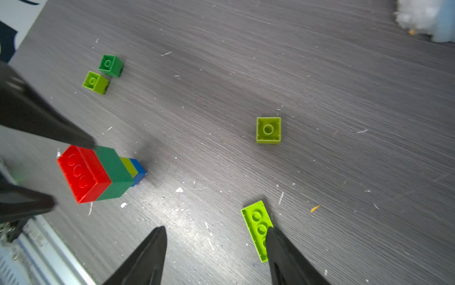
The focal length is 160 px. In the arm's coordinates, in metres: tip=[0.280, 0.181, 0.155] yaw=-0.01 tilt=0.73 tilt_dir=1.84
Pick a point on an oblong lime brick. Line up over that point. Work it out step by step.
Oblong lime brick: at (256, 222)
Where the gripper would land: (244, 205)
Offset right in the image ≈ 0.016 m
Offset up in the image ≈ -0.018 m
Image right, in the arm's axes = (cos(yaw), sin(yaw)) = (cos(-0.01), sin(-0.01)) = (1.000, -0.010)
Image up, in the arm's axes = (-sin(yaw), cos(yaw)) = (0.010, 1.000)
Move = offset right * image right + offset up * image up = 0.016 * (1.000, -0.010) + (-0.018) * (0.010, 1.000) = (0.016, -0.018) m
Goal = tip + move = (0.280, 0.181) + (0.016, -0.018) = (0.296, 0.163) m
Distance to move = sqrt(0.016^2 + (-0.018)^2) = 0.024 m
Already lined up (within 0.02 m)? 0.024 >= 0.02, so no
